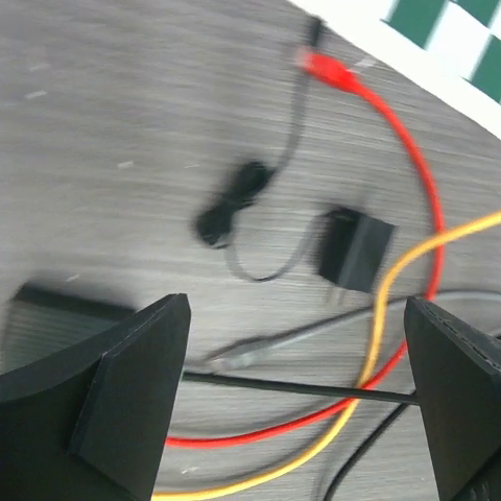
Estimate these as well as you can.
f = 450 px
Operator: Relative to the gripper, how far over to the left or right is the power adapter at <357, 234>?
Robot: 3.7 cm to the right
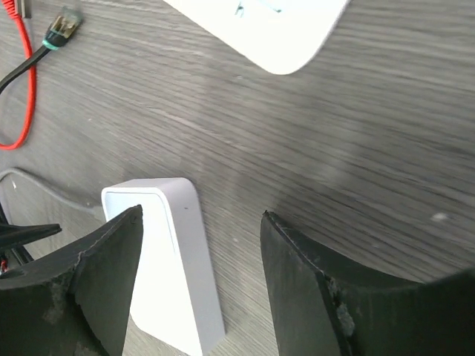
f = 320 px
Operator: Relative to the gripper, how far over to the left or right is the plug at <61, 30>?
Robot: 9.5 cm to the left
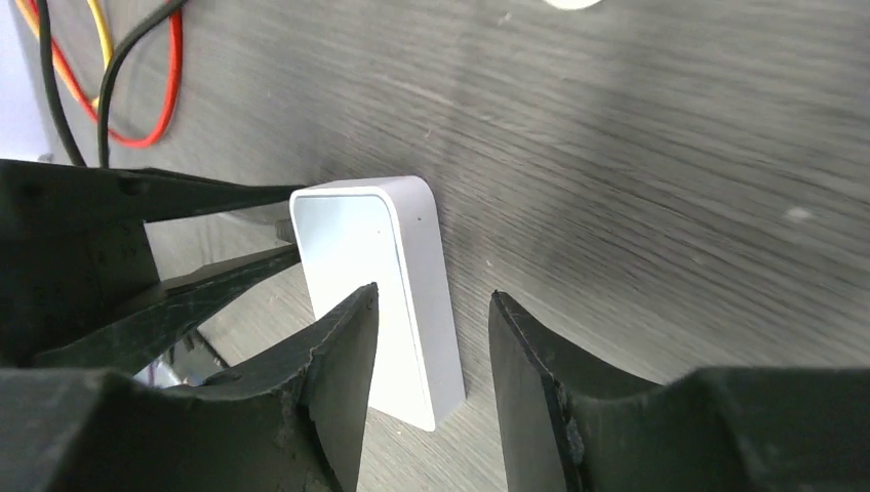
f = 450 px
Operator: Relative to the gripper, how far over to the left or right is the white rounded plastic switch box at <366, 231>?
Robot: 2.4 cm to the left
